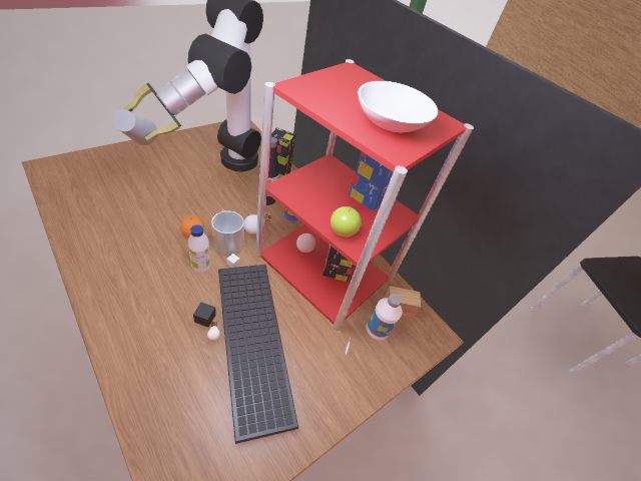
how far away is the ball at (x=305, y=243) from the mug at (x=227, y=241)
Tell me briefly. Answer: Straight line: 21.6 centimetres.
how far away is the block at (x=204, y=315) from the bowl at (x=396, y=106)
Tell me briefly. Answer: Straight line: 62.6 centimetres.
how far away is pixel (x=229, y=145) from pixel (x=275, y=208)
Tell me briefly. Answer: Straight line: 27.4 centimetres.
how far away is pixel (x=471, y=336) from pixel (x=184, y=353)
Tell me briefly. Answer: Straight line: 97.8 centimetres.
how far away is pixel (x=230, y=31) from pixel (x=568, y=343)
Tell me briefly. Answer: Straight line: 227.1 centimetres.
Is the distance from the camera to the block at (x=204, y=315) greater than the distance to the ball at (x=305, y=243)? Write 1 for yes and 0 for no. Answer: 0
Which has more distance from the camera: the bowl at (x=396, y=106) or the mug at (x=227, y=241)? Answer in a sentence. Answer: The mug is the more distant one.
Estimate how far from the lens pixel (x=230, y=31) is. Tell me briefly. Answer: Roughly 88.6 centimetres.
